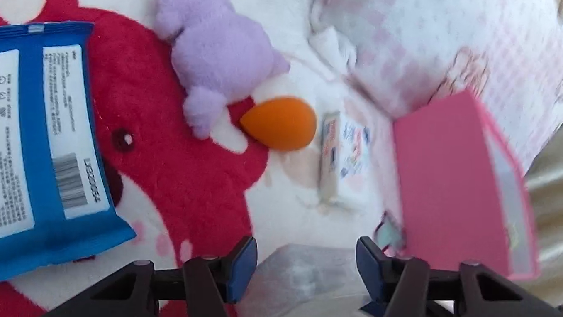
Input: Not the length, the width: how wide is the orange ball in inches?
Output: 1.9
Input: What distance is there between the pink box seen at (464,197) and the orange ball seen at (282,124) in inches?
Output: 7.4
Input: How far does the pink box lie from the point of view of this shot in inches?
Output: 10.6
